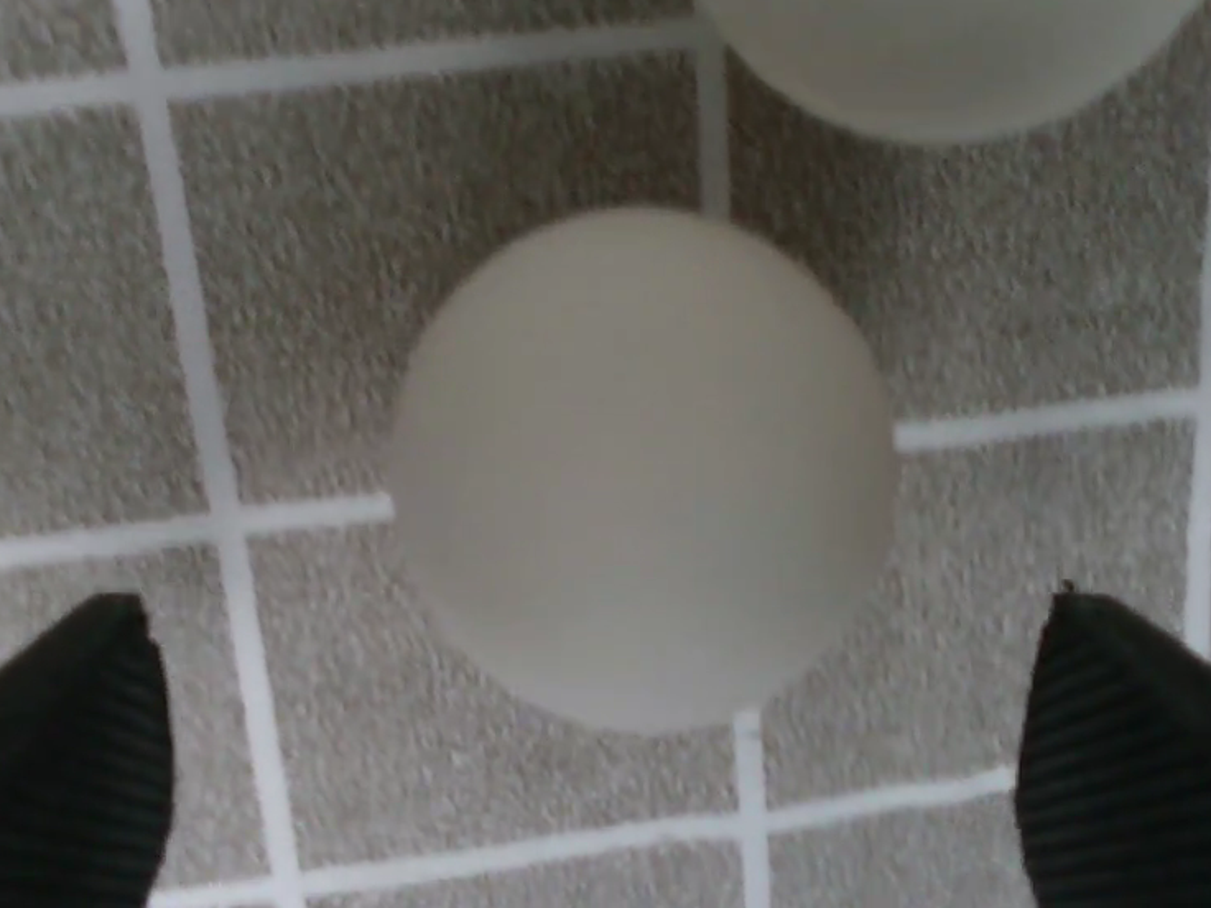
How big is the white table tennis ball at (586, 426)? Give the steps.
Physical size ≈ 3.9 cm
Endpoints: (439, 311), (844, 627)
Apparent size = √((844 - 439)² + (627 - 311)²) = 514 px
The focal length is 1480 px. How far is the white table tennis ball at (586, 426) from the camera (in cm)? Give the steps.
Depth = focal length × physical size / apparent size = 1480 × 3.9 / 514 = 11.2 cm
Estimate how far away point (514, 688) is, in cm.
11.5
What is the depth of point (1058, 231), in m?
0.139
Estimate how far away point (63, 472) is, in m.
0.135
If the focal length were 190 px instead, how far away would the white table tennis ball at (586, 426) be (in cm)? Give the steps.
Depth = focal length × physical size / apparent size = 190 × 3.9 / 514 = 1.4 cm
